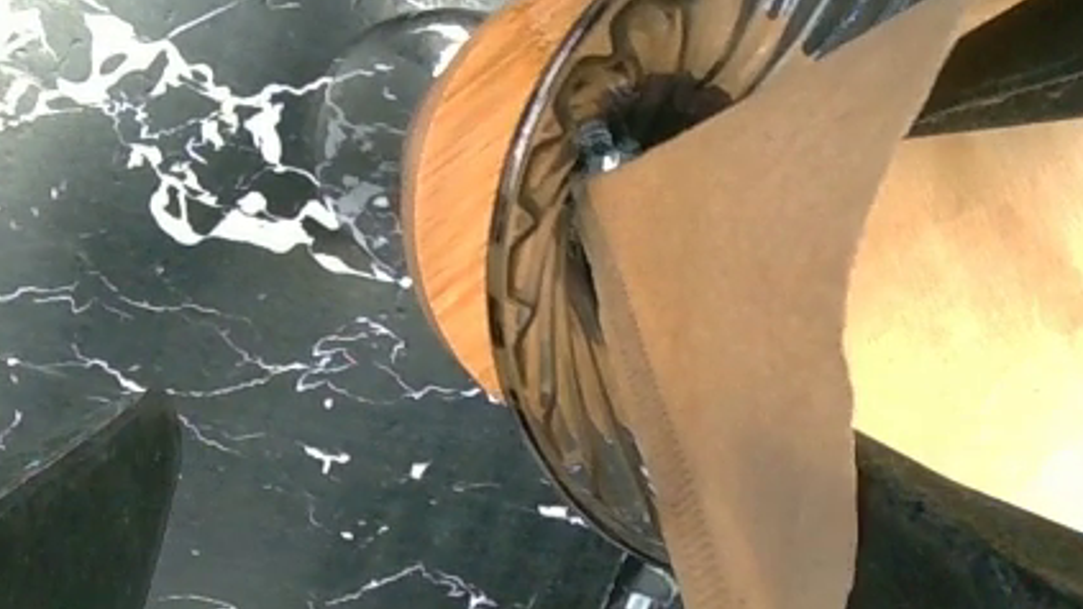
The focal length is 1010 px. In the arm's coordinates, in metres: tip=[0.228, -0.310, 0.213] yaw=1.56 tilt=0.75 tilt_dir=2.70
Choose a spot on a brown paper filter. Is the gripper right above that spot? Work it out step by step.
Brown paper filter: at (736, 466)
Going straight down, the gripper lands at: (265, 238)
Gap right in the image: about 0.027 m
Gap up in the image: about -0.001 m
Image right, in the arm's axes = (cos(yaw), sin(yaw)) = (cos(1.56), sin(1.56)) = (0.011, 1.000)
Image up, in the arm's axes = (-sin(yaw), cos(yaw)) = (-1.000, 0.011)
Move = gap right * image right + gap up * image up = 0.027 * (0.011, 1.000) + (-0.001) * (-1.000, 0.011) = (0.001, 0.027) m
Target = tip + move = (0.228, -0.310) + (0.001, 0.027) = (0.229, -0.283) m
Distance to move = sqrt(0.001^2 + 0.027^2) = 0.027 m
Lined up (within 0.02 m)? 0.027 >= 0.02, so no
